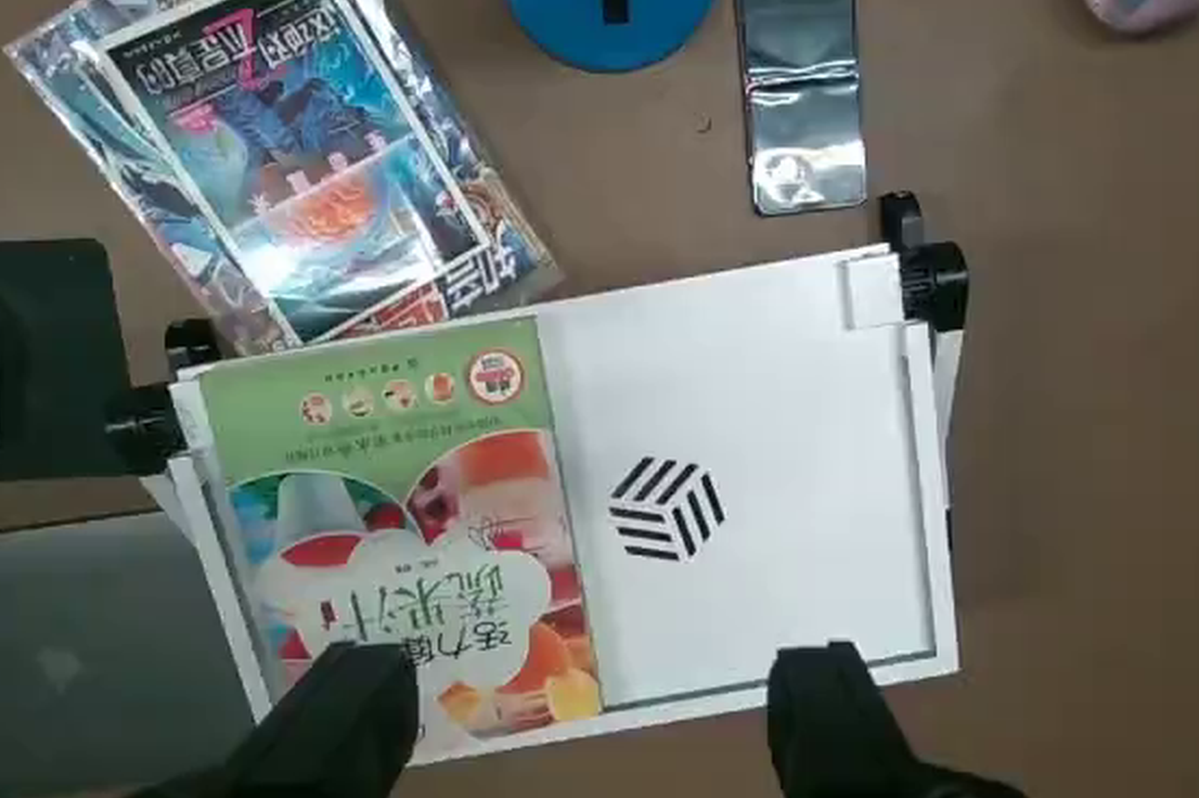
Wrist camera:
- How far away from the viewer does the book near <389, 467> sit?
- around 446 millimetres
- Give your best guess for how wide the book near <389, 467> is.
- around 187 millimetres
